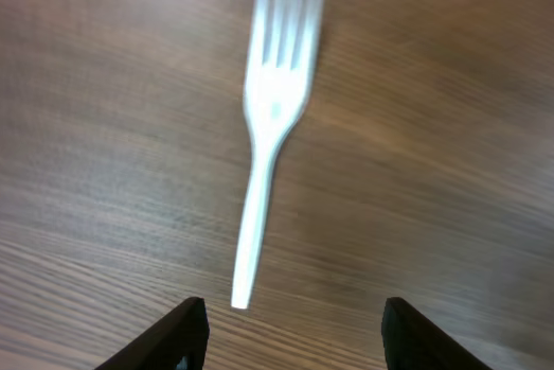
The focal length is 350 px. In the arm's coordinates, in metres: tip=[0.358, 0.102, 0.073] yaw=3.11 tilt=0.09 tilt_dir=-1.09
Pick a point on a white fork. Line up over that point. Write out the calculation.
White fork: at (287, 19)
Spot straight below the gripper: (303, 195)
Error right in the picture ~ -0.009 m
Error up in the picture ~ 0.081 m
Picture right, in the arm's axes = (cos(yaw), sin(yaw)) = (cos(3.11), sin(3.11)) = (-1.000, 0.032)
Picture up, in the arm's axes = (-sin(yaw), cos(yaw)) = (-0.032, -1.000)
Move = error right * picture right + error up * picture up = -0.009 * (-1.000, 0.032) + 0.081 * (-0.032, -1.000) = (0.006, -0.081) m
New position = tip + move = (0.358, 0.102) + (0.006, -0.081) = (0.364, 0.021) m
Distance to move = sqrt(0.006**2 + (-0.081)**2) = 0.081 m
Lined up before the move (within 0.02 m)? 0.081 >= 0.02, so no
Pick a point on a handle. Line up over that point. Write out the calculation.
Handle: at (253, 216)
Spot straight below the gripper: (303, 195)
Error right in the picture ~ -0.026 m
Error up in the picture ~ -0.011 m
Picture right, in the arm's axes = (cos(yaw), sin(yaw)) = (cos(3.11), sin(3.11)) = (-1.000, 0.032)
Picture up, in the arm's axes = (-sin(yaw), cos(yaw)) = (-0.032, -1.000)
Move = error right * picture right + error up * picture up = -0.026 * (-1.000, 0.032) + (-0.011) * (-0.032, -1.000) = (0.026, 0.010) m
New position = tip + move = (0.358, 0.102) + (0.026, 0.010) = (0.384, 0.112) m
Distance to move = sqrt(0.026**2 + 0.010**2) = 0.028 m
Lined up before the move (within 0.02 m)? 0.028 >= 0.02, so no
